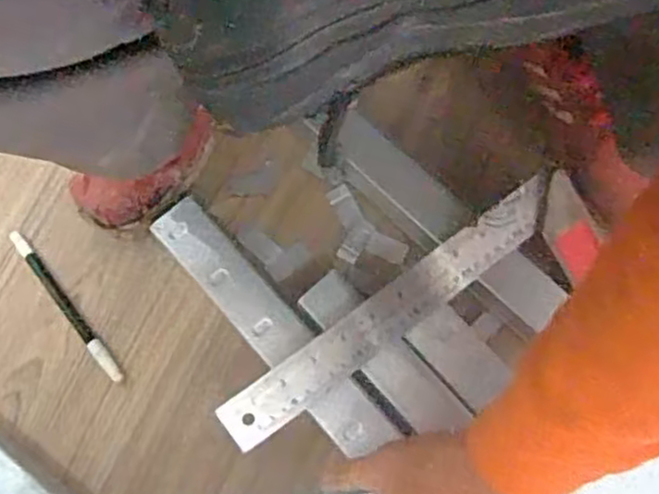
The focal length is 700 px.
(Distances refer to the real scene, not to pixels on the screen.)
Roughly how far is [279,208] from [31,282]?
0.204 metres

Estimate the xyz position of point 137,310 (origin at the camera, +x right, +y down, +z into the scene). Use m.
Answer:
(-0.149, 0.049, 0.541)

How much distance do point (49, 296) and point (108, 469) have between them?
139 millimetres

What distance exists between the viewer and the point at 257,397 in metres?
0.470

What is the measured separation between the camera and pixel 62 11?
249 mm

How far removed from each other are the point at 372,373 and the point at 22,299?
278mm

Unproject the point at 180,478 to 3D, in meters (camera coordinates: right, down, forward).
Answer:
(-0.109, 0.170, 0.512)

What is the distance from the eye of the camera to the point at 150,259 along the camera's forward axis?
0.552 metres

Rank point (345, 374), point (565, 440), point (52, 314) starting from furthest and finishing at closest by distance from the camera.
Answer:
1. point (52, 314)
2. point (345, 374)
3. point (565, 440)

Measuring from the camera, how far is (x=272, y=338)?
1.647 ft

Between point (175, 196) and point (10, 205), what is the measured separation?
13.7 centimetres

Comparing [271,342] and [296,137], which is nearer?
[271,342]

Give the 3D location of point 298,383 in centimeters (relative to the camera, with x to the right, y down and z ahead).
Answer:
(-2.1, 9.2, 47.7)

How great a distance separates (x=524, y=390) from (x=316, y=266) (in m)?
0.230

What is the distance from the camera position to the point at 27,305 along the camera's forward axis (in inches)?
21.27

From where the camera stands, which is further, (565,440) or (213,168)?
(213,168)

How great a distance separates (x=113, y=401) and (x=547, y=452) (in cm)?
32.1

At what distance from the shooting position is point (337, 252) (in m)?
0.553

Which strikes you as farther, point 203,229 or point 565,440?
point 203,229

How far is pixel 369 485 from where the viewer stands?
1.416 feet

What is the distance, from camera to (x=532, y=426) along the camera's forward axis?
34.8 centimetres

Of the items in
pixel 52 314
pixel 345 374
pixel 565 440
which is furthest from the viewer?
pixel 52 314

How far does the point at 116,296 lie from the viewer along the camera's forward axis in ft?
1.781
